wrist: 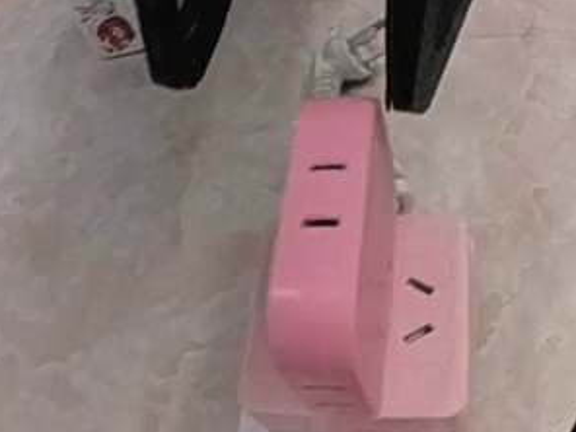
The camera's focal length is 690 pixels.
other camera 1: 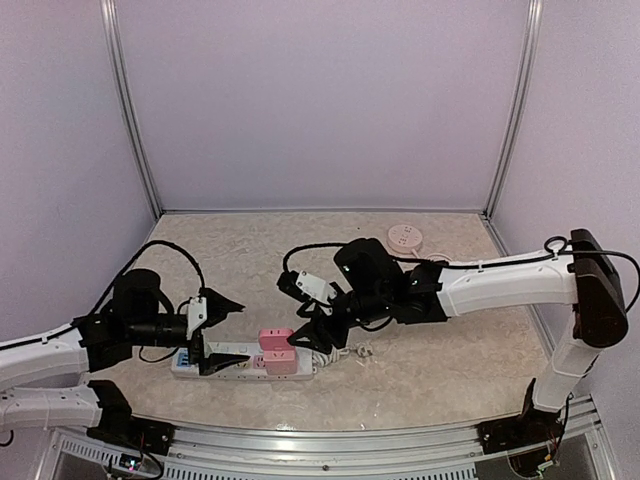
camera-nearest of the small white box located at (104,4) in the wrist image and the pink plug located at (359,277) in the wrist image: The pink plug.
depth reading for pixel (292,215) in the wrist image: 5.2 inches.
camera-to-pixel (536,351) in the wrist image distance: 9.8 inches.
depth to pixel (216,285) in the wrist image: 12.0 inches.
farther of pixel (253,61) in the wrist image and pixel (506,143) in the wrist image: Pixel (253,61) in the wrist image.
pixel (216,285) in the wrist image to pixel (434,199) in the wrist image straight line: 4.0 inches.
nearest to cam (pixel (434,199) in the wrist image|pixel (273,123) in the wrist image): Pixel (434,199) in the wrist image.
